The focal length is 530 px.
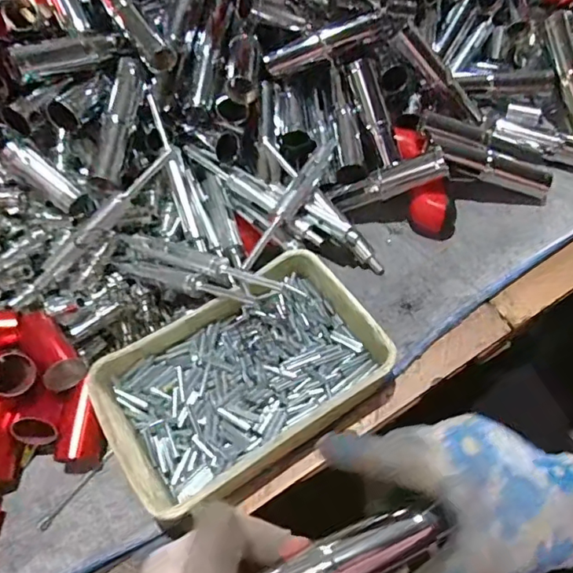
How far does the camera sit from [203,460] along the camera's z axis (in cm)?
38.8

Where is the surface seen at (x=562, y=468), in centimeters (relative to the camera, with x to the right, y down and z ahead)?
(15.4, 10.2, 27.6)

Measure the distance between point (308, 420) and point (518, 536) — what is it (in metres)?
0.157

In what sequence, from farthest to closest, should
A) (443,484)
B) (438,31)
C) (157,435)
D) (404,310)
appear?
(438,31), (404,310), (157,435), (443,484)

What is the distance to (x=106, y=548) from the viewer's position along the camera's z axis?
0.375m

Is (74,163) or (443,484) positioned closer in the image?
(443,484)

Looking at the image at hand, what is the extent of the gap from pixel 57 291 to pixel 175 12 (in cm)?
27.7

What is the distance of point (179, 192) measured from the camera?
0.480 m

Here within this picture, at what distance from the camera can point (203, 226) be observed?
1.577 feet

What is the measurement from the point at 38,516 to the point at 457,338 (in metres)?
0.346

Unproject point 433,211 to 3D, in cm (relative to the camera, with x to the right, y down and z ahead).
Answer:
(13.7, -6.9, 48.0)

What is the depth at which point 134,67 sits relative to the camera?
50.9cm

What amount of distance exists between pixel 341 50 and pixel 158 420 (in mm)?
388

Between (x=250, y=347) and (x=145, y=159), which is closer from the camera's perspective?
(x=250, y=347)

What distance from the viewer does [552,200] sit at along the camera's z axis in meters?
0.498

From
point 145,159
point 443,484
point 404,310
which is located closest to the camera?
point 443,484

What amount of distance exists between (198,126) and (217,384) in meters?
0.252

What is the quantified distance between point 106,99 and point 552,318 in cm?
76.7

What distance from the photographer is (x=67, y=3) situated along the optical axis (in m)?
0.509

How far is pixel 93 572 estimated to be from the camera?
0.369 meters

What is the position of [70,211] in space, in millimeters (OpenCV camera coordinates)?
(-179, -62, 473)

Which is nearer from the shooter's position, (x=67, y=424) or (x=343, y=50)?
(x=67, y=424)

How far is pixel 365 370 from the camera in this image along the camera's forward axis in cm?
42.0
